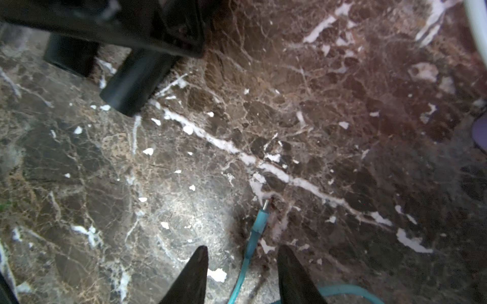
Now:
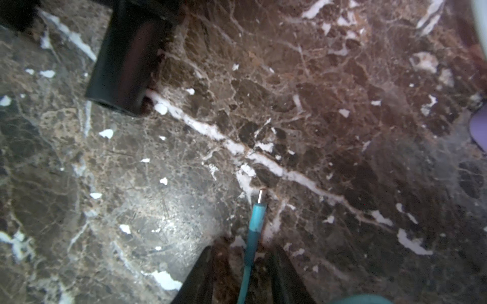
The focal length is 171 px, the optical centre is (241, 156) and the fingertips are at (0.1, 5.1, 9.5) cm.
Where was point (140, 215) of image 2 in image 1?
[175, 214]
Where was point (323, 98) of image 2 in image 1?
[324, 113]
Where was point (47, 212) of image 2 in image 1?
[109, 212]
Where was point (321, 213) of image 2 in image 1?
[324, 214]
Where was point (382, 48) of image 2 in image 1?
[380, 63]
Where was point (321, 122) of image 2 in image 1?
[322, 134]
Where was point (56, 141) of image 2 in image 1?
[113, 159]
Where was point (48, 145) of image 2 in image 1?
[108, 162]
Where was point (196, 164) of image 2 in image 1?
[217, 174]
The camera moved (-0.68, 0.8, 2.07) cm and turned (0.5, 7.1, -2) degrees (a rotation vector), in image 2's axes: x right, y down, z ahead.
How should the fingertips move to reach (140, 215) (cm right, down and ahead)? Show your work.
In image 1: (175, 214)
Lens distortion: small
Without the rotation = (175, 214) rotated by (-0.5, -7.1, 2) degrees = (147, 216)
Disparity in x = 147 - 140 = 7 px, too small to triangulate
Depth by eye: about 10.1 cm
Right of the camera: about -6.0 cm
Down from the camera: about 3.3 cm
Offset = (right, down, depth) - fingertips = (-6.0, 3.3, 10.1) - (0.1, 5.1, 9.5) = (-6.1, -1.8, 0.6) cm
Between the fingers? no
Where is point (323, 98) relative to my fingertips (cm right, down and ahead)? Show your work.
In image 1: (324, 113)
Lens distortion: small
Without the rotation = (324, 113) rotated by (-0.5, -7.1, 2) degrees = (300, 119)
Disparity in x = 300 - 323 = -23 px
Pixels from centre = 300 - 241 = 59 px
Depth = (focal length * move right - pixels from centre * move ahead) / disparity = (171 * (-0.68) - 59 * 2.07) / (-23) = (-116.28 - 122.13) / (-23) = -238.41 / (-23) = 10.4 cm
Right of the camera: about 5.0 cm
Down from the camera: about -3.2 cm
Offset = (right, down, depth) - fingertips = (5.0, -3.2, 10.4) - (0.1, 5.1, 9.5) = (4.9, -8.3, 0.9) cm
Between the fingers? no
